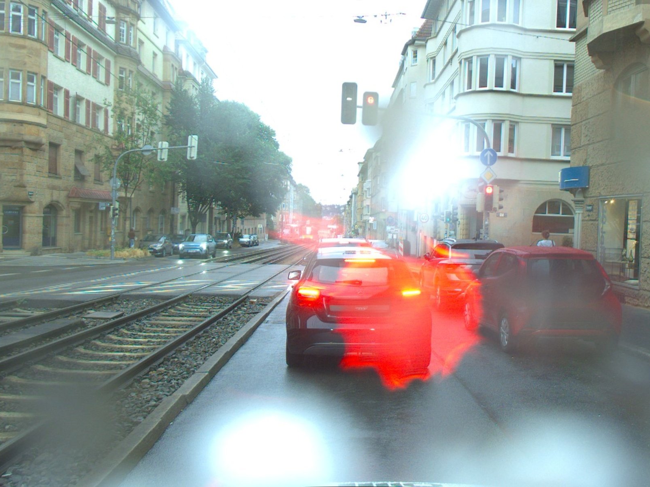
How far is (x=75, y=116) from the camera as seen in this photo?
134 feet

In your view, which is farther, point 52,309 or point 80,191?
point 80,191

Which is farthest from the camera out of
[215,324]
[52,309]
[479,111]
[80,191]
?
[80,191]

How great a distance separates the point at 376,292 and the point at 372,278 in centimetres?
16

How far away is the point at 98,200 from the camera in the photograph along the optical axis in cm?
4290

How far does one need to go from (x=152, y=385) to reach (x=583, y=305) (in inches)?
225

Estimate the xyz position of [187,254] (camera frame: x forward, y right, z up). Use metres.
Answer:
(43.31, -8.99, -0.68)

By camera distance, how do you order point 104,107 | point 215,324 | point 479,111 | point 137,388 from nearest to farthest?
point 137,388, point 215,324, point 479,111, point 104,107

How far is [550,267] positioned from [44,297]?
36.1 ft

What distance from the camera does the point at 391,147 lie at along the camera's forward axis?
72749 mm

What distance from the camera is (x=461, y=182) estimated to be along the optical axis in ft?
118

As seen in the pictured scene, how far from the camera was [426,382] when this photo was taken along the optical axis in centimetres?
734

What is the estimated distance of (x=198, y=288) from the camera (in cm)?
1851

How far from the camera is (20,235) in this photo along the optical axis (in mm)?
36001

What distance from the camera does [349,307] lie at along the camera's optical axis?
755 cm

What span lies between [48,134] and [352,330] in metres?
34.0

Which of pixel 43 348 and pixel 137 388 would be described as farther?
pixel 43 348

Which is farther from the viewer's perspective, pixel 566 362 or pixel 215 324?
pixel 215 324

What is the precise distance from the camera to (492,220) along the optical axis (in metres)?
34.0

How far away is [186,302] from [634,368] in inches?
436

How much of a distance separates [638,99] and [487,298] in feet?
30.3

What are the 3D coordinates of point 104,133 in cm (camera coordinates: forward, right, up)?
(4570, -1509, 722)

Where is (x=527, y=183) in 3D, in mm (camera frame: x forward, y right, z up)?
(34026, 10634, 3006)
